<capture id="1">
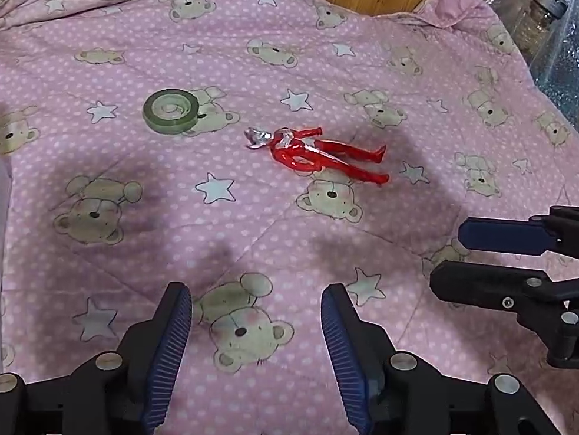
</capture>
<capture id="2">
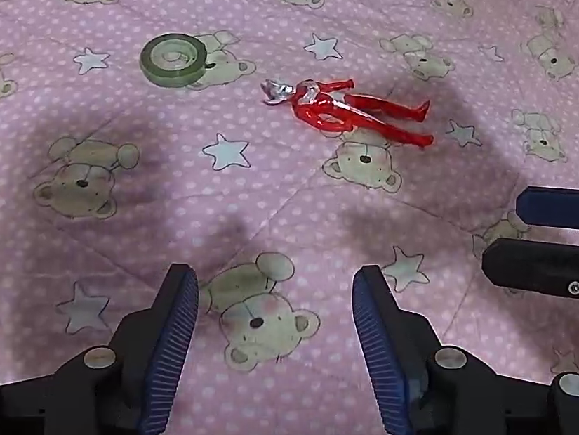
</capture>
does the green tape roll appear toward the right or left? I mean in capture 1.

left

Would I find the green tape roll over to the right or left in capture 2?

left

